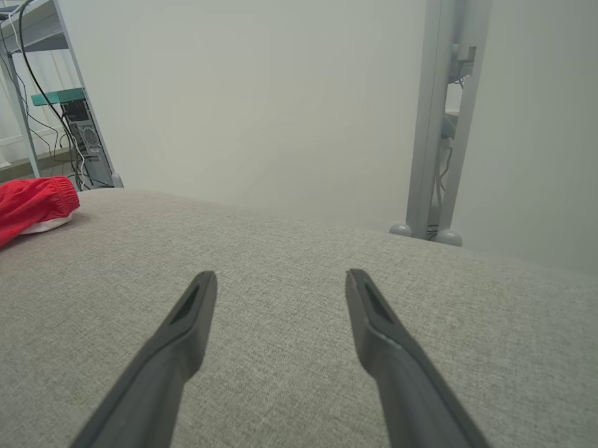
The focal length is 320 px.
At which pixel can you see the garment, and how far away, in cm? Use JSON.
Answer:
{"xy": [11, 206], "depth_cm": 29.1}

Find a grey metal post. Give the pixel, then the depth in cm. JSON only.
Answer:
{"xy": [435, 122], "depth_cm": 48.3}

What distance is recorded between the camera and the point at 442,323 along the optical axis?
0.555 ft

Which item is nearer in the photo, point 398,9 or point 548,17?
point 548,17

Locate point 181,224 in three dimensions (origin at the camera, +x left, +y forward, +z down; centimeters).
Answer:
(12.0, 32.2, 0.0)

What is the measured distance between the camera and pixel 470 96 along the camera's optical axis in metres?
0.449

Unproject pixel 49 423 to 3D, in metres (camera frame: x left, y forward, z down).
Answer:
(0.108, 0.122, 0.086)

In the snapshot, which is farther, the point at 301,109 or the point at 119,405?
the point at 301,109

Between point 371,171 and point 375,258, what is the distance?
342mm

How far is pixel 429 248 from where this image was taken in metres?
0.259

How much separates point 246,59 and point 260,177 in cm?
22.2

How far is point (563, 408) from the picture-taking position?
4.79 inches

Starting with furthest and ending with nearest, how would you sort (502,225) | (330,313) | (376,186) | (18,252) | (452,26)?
(376,186)
(502,225)
(452,26)
(18,252)
(330,313)

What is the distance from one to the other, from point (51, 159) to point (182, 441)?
2.529m

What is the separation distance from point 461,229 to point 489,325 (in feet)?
1.281

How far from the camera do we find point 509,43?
0.406m

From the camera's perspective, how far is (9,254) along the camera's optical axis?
0.911 ft

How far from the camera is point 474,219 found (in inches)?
19.86

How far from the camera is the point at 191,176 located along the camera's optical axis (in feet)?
2.724
